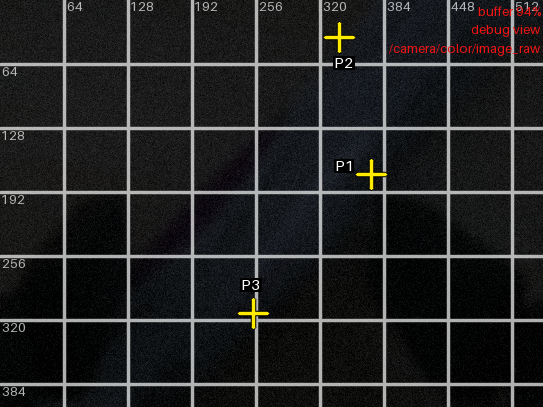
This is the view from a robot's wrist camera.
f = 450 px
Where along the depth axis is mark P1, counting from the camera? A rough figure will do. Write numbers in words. One hundred eight millimetres.
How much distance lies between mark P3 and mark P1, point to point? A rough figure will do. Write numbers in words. Forty-three millimetres.
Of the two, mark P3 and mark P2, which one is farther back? Mark P2.
